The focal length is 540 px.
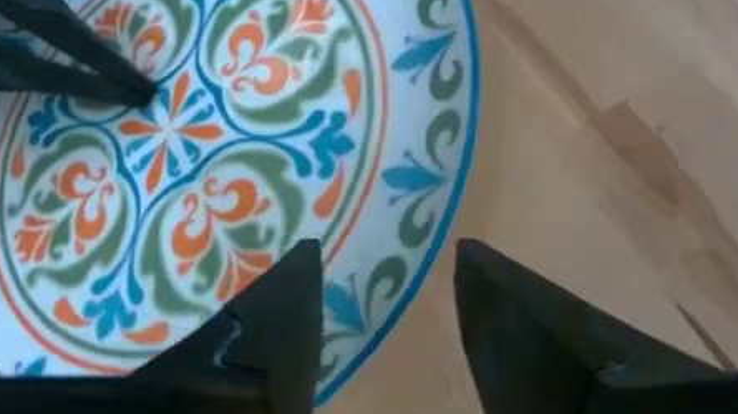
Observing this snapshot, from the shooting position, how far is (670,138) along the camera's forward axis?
14.4cm

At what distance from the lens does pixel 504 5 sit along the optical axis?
6.61 inches

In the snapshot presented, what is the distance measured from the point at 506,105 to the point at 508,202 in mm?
30

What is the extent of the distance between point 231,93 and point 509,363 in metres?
0.139

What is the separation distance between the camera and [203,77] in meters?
0.190

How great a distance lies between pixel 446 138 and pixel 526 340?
0.087 m

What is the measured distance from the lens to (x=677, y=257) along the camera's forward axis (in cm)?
13.7

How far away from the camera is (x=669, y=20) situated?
15.1 centimetres

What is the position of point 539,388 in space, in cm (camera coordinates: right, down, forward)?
(2.3, 2.4, 7.3)

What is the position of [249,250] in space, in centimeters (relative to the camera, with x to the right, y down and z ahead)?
(-3.8, 1.4, 17.0)

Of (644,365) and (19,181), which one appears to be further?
(19,181)

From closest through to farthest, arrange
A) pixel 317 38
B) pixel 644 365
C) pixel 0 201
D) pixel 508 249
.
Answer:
1. pixel 644 365
2. pixel 508 249
3. pixel 317 38
4. pixel 0 201

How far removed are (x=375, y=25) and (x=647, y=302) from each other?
4.44 inches

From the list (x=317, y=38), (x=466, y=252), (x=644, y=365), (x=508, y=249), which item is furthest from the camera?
(x=317, y=38)

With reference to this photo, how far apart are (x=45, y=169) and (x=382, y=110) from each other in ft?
0.433

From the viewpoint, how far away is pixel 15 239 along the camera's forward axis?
20.0 cm

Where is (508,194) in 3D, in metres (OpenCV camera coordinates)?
(0.039, -0.004, 0.154)

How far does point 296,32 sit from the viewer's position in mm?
183

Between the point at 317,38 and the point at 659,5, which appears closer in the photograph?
the point at 659,5

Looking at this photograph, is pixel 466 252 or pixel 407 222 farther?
pixel 407 222

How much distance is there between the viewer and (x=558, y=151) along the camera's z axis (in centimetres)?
15.2

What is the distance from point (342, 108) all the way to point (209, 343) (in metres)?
0.117

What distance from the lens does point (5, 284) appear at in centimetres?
19.7
